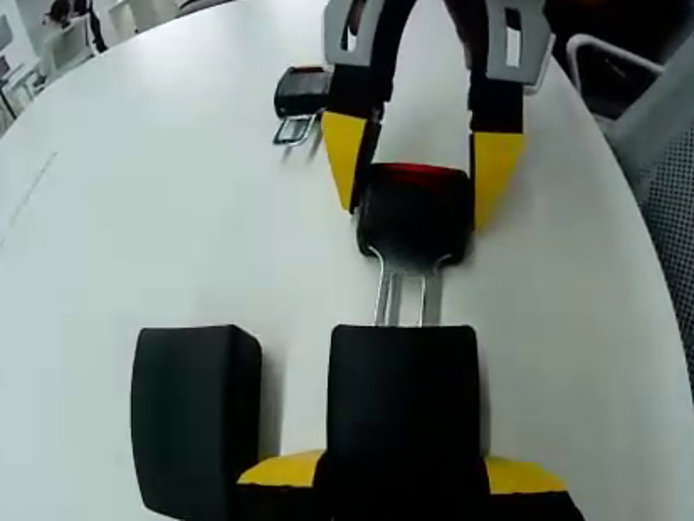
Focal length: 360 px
Give me the depth of the spot at pixel (412,335). Roughly is fine. Don't use digits. Eleven centimetres.
Give me the depth of the spot at pixel (330,14). Roughly is fine. Don't use digits. Fourteen centimetres.
Give me the depth of the spot at pixel (466,130). Roughly is fine. Don't use digits. Twenty-one centimetres.
Give me the depth of the spot at pixel (657,464). Roughly is fine. Don't use digits. Nine centimetres.
Give me the depth of the spot at pixel (528,221). Roughly is fine. Don't use digits. Seventeen centimetres.
Give me the depth of the spot at pixel (555,427). Roughly is fine. Don't use digits. Eleven centimetres.
Estimate, in the real 3D scene, the distance from the spot at pixel (412,335) to the spot at pixel (466,130). Roughly is fine. Don't use digits. Fifteen centimetres.
The spot at pixel (575,405) — depth? Roughly is fine. Don't use digits. Eleven centimetres.
